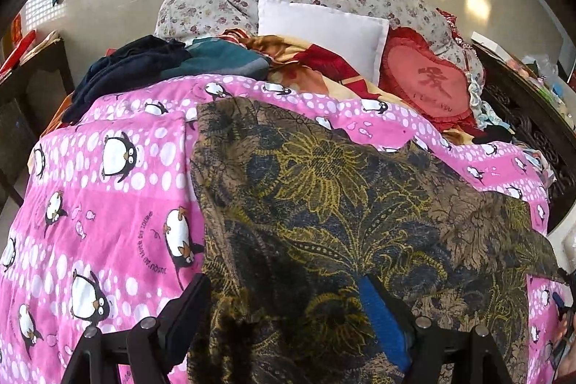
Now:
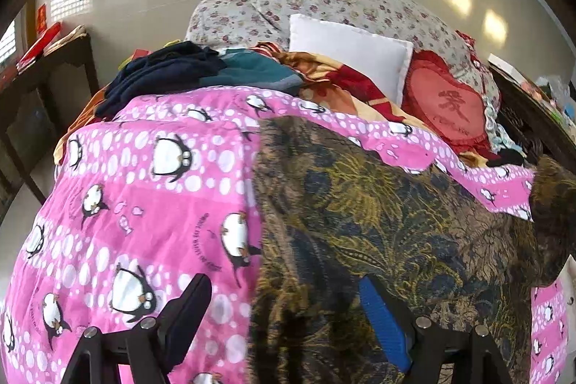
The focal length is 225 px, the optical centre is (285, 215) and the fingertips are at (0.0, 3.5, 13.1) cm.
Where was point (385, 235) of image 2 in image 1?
[348, 223]
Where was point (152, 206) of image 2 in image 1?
[103, 209]
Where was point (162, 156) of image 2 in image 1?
[110, 156]
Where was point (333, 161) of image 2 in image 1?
[281, 142]
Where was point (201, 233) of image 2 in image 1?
[144, 233]
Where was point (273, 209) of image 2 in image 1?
[211, 202]
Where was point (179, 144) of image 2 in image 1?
[124, 142]
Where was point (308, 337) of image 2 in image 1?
[256, 345]
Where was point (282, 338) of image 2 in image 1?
[224, 347]
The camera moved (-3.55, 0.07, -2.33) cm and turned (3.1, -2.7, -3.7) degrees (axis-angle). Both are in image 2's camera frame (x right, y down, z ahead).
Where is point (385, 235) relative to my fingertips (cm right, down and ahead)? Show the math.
Match in image 1: (348, 223)
Lens distortion: too large to triangulate
Estimated depth ≈ 19.4 cm
Right of the camera ≈ 9.2 cm
Down from the camera ≈ 1.9 cm
Offset = (right, down, depth) - fingertips = (9.2, 1.9, 19.4) - (0.0, 3.5, 13.1) = (9.2, -1.6, 6.3) cm
Between the fingers? no
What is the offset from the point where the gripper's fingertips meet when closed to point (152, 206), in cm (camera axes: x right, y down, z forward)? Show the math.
Match in image 1: (103, 209)
Lens distortion: too large to triangulate
Estimated depth ≈ 19.7 cm
Right of the camera ≈ -13.4 cm
Down from the camera ≈ -0.9 cm
Offset = (right, down, depth) - fingertips = (-13.4, -0.9, 19.7) - (0.0, 3.5, 13.1) = (-13.4, -4.4, 6.6) cm
Between the fingers? no
